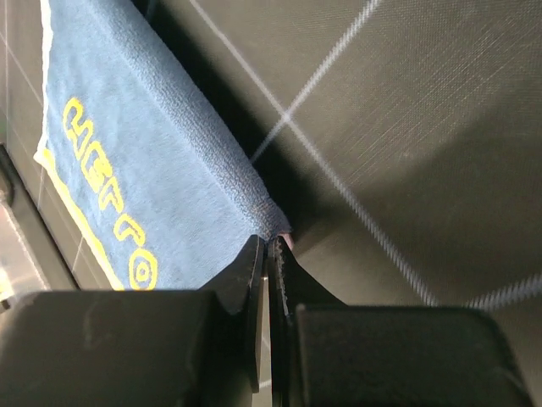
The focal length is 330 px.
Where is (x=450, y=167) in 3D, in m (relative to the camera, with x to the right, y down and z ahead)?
(0.062, -0.012, 0.115)

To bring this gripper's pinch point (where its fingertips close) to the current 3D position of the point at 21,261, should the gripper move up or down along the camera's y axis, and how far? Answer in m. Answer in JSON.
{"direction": "down", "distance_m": 0.086}

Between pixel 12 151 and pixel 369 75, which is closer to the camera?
pixel 369 75

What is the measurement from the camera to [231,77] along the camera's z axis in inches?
6.58

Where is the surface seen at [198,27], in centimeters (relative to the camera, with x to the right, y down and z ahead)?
(-3.9, -9.2, 17.2)

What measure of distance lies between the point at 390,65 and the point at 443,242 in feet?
0.221

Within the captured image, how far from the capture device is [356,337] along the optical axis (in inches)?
1.25

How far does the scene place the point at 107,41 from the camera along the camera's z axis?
0.198m

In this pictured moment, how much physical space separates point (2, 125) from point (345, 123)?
0.522 metres

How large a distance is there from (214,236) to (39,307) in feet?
0.488

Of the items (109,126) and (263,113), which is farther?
(109,126)

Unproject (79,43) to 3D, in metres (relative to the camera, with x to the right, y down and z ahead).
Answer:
(-0.132, -0.109, 0.225)

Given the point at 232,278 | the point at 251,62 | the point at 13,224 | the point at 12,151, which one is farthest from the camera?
the point at 13,224

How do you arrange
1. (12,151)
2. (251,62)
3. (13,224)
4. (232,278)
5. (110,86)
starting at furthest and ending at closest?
(13,224) → (12,151) → (110,86) → (251,62) → (232,278)

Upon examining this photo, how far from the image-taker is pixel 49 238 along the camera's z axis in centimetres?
45.7

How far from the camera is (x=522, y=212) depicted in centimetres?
10.5

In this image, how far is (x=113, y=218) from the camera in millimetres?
254

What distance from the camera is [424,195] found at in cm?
12.3

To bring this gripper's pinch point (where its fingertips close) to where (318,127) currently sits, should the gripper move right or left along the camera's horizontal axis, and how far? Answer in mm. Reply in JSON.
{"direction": "right", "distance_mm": 23}

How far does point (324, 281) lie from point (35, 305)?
14.4 centimetres

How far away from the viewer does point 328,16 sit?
12.8 centimetres

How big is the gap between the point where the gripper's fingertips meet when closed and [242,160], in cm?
4.1

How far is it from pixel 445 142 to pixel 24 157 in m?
0.501

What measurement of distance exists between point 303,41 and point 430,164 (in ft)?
0.234

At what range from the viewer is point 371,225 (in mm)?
140

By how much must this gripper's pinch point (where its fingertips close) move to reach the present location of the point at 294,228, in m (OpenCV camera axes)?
(0.014, -0.005, 0.018)
